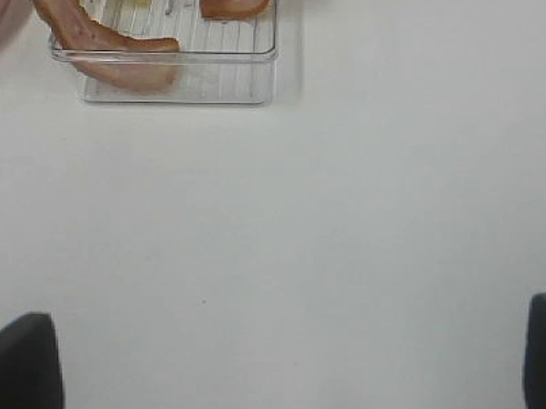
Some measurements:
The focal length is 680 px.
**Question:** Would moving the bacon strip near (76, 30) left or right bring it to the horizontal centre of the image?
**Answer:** Right

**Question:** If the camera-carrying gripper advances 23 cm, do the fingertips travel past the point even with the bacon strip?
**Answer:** No

